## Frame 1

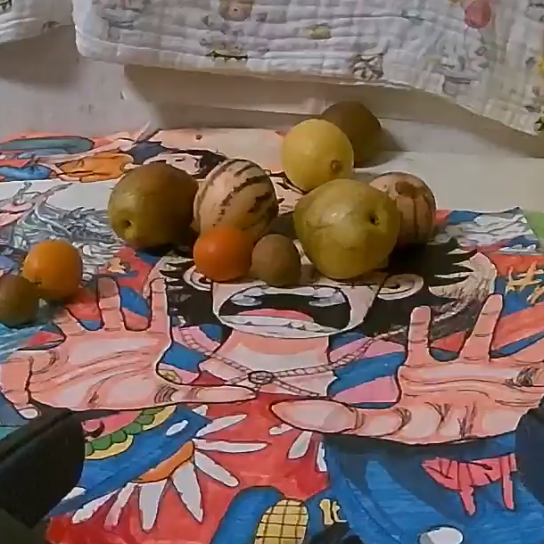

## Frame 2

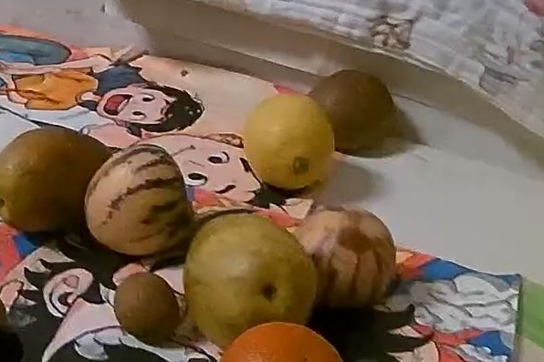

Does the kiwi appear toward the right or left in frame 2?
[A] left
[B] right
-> [B]
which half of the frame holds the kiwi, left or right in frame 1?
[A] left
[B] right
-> [A]
